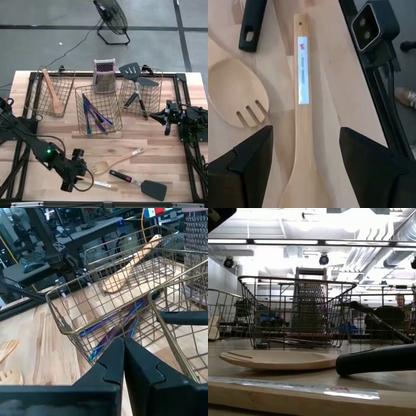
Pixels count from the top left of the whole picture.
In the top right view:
Operator: Which has the larger depth value, the spot at pixel (307, 177) or the spot at pixel (411, 105)? Format: JSON
Robot: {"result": "spot at pixel (411, 105)"}
Operator: Measure how far the pale wooden spatula near (301, 109) and the spot at pixel (215, 43) are from each other. (Unit: cm) Format: JSON
Robot: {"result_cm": 13.8}
Operator: Report the point-to-point distance between the spot at pixel (413, 195) and the spot at pixel (411, 105). (Unit: cm) Format: JSON
Robot: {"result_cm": 129.4}
Operator: Tell me the distance between the camera and the pale wooden spatula near (301, 109). (Unit: cm) Format: JSON
Robot: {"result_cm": 22.6}
